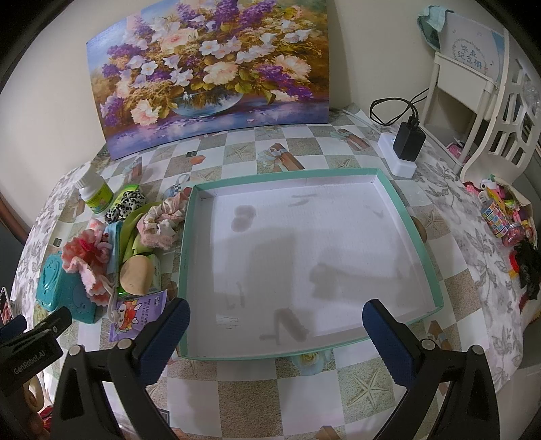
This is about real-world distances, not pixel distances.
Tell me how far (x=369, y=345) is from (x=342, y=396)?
6.4cm

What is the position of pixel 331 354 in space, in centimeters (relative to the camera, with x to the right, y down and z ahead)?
(6.0, 12.1, 18.7)

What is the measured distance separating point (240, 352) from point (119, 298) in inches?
6.98

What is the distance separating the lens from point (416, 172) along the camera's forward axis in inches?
13.52

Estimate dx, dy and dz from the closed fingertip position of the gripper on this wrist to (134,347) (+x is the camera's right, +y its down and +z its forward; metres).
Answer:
(-0.056, 0.006, -0.069)

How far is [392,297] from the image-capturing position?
0.701 ft

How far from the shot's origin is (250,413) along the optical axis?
0.500 ft

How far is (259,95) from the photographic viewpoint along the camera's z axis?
15.05 inches

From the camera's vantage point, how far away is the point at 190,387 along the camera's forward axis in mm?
167

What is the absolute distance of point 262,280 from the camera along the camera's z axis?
234 millimetres

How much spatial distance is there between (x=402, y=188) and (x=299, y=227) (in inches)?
8.48

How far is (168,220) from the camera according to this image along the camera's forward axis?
25.7 centimetres

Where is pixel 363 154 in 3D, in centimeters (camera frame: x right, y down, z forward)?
(17.8, -16.7, 36.2)

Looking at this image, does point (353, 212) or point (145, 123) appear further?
point (145, 123)

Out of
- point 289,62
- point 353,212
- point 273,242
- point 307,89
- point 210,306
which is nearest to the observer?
point 210,306

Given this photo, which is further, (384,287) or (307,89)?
(307,89)

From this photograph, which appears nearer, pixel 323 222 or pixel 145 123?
pixel 323 222

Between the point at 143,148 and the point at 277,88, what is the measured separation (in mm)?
364

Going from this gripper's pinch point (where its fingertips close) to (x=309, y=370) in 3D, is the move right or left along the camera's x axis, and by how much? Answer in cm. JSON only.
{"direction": "right", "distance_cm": 3.5}

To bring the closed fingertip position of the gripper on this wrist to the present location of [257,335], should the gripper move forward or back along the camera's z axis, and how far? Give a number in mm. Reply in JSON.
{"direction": "forward", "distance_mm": 71}

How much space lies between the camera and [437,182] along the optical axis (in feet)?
1.08

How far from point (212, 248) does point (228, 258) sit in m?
0.03

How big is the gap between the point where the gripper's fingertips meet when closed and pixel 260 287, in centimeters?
10.3

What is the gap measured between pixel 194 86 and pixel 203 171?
221 mm

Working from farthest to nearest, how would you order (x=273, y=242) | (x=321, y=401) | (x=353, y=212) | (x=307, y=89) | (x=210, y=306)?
(x=307, y=89) → (x=353, y=212) → (x=273, y=242) → (x=210, y=306) → (x=321, y=401)

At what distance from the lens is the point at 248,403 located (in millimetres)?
159

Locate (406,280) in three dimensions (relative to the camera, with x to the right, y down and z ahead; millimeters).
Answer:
(169, 54, 222)
